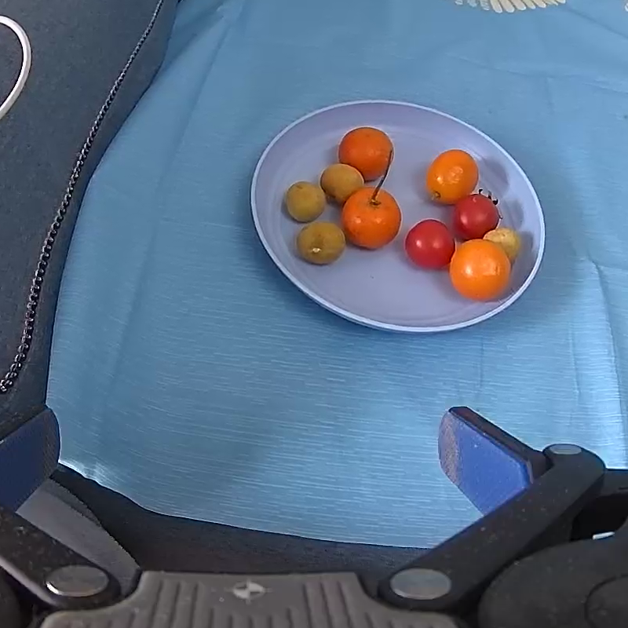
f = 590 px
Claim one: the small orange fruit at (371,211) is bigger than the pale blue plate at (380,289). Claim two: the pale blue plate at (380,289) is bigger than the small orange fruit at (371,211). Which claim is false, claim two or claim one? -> claim one
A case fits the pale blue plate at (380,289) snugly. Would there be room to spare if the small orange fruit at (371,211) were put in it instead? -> yes
